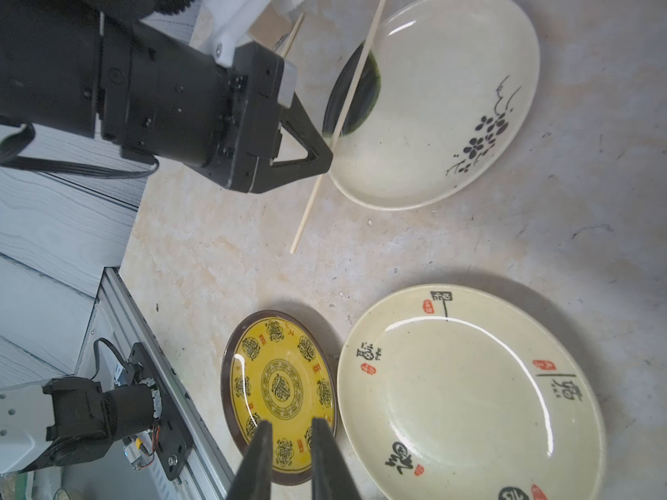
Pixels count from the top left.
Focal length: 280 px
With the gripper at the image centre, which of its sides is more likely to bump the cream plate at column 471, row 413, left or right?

right

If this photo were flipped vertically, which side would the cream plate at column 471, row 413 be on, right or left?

right

